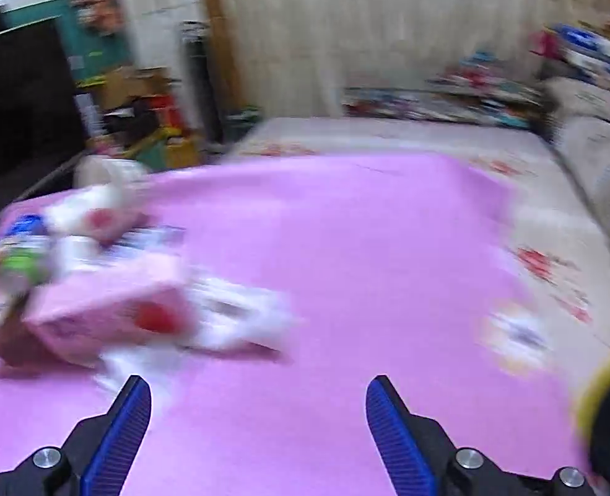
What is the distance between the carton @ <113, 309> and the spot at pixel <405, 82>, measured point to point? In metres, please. 2.76 metres
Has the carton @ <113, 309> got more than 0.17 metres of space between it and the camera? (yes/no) Yes
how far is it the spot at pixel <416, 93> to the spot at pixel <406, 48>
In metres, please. 0.40 metres
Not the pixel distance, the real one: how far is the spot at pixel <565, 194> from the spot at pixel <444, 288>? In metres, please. 1.55 metres
